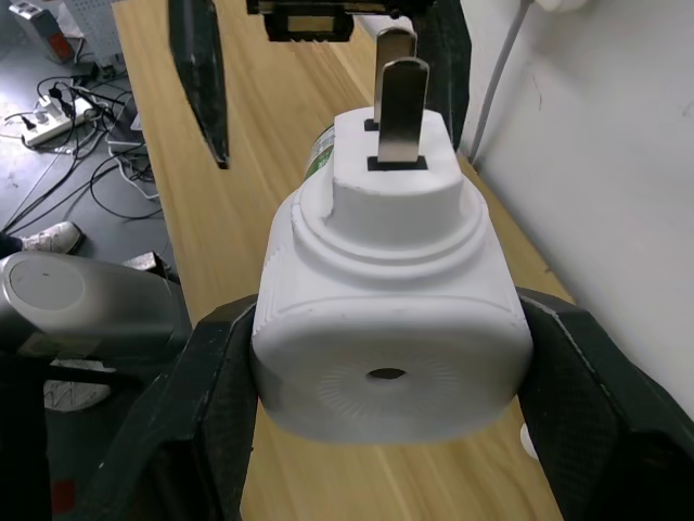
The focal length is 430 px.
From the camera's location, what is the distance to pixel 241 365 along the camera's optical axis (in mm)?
79

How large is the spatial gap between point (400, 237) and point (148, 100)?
463 mm

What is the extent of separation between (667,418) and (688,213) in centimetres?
26.2

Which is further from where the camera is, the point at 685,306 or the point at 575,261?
the point at 575,261

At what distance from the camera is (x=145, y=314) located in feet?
1.385

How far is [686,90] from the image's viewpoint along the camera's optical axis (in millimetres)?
233

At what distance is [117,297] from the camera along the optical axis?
40.2 centimetres

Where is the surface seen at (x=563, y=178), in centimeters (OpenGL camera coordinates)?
(17.6, 6.4, -34.1)

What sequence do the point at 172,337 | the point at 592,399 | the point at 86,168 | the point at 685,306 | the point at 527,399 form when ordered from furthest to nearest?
the point at 86,168 → the point at 172,337 → the point at 685,306 → the point at 527,399 → the point at 592,399

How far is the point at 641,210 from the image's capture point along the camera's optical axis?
286mm

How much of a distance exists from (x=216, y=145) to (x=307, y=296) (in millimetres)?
82

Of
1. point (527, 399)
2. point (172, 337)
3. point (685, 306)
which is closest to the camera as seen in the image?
point (527, 399)

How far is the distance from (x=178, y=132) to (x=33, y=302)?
198 mm

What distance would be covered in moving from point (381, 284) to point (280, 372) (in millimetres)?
26

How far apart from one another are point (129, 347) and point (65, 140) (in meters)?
1.408

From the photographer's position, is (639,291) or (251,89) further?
(251,89)

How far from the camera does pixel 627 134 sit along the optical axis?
27.4cm

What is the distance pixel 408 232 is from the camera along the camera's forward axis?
0.072m

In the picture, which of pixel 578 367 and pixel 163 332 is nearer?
pixel 578 367

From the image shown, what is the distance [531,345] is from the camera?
8.0cm

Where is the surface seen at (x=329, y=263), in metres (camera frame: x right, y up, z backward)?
(-0.003, -0.001, -0.074)

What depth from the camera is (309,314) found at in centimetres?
7.1

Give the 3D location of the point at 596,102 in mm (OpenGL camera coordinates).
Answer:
(171, 106, -286)
